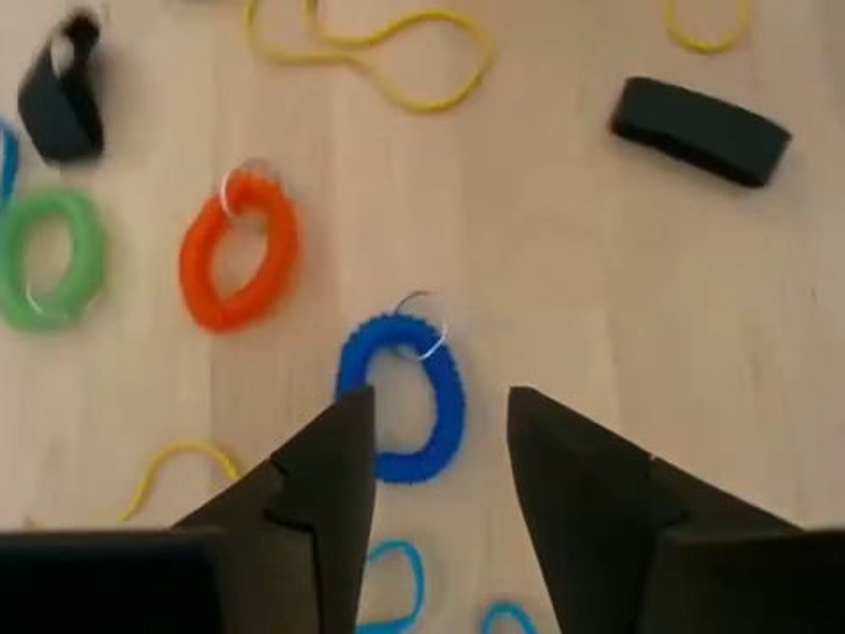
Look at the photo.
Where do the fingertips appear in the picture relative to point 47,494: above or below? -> above
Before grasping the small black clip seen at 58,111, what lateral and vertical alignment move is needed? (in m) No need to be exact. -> 0.13 left, 0.05 up
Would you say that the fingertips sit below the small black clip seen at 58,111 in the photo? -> yes
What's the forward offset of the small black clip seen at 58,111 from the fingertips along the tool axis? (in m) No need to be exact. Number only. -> 0.13
